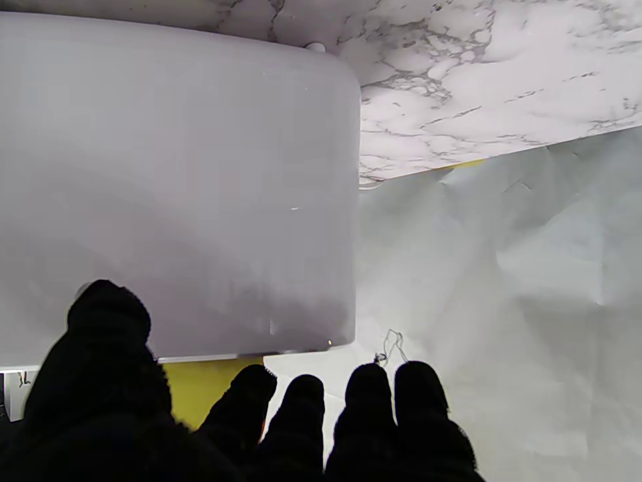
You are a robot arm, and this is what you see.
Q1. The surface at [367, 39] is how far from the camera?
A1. 8.2 in

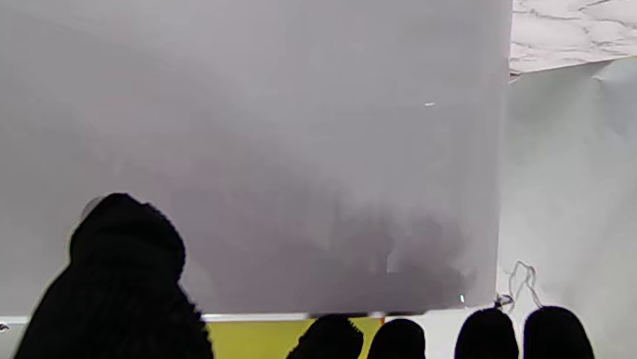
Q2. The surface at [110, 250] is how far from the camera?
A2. 3.3 in

